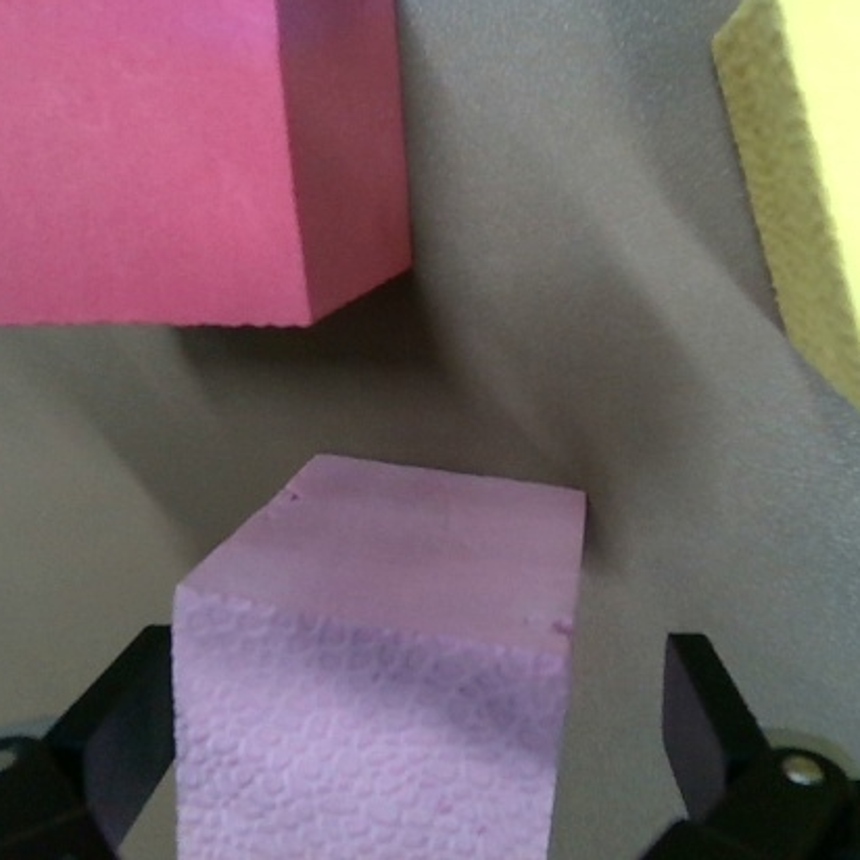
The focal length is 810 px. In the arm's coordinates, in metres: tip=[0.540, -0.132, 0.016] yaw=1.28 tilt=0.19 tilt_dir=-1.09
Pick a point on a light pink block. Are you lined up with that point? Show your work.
Light pink block: pixel (378, 675)
Spot straight below the gripper: (427, 673)
Offset right in the image: about 0.003 m
Offset up in the image: about 0.028 m
Image right, in the arm's axes = (cos(yaw), sin(yaw)) = (cos(1.28), sin(1.28)) = (0.287, 0.958)
Image up, in the arm's axes = (-sin(yaw), cos(yaw)) = (-0.958, 0.287)
Move = offset right * image right + offset up * image up = 0.003 * (0.287, 0.958) + 0.028 * (-0.958, 0.287) = (-0.026, 0.011) m
Target = tip + move = (0.540, -0.132) + (-0.026, 0.011) = (0.514, -0.121) m
Distance to move = sqrt((-0.026)^2 + 0.011^2) = 0.028 m
Lined up (within 0.02 m)? 0.028 >= 0.02, so no
